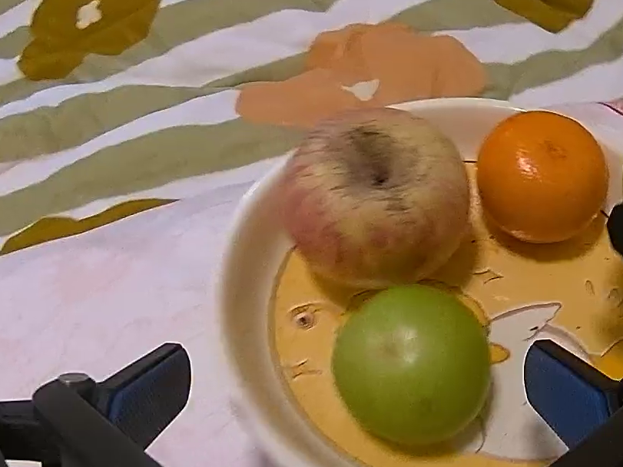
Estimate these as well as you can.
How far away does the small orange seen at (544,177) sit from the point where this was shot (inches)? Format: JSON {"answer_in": 8.7}
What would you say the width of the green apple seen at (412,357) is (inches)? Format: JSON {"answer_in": 2.0}
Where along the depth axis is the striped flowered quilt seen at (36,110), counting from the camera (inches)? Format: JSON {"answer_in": 26.1}
